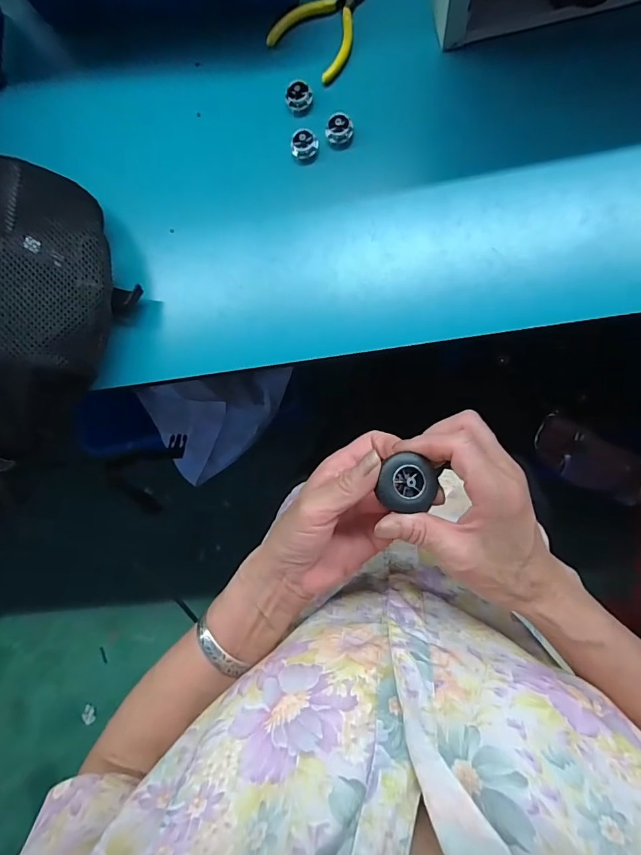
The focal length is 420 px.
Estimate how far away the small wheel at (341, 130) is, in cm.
38.7
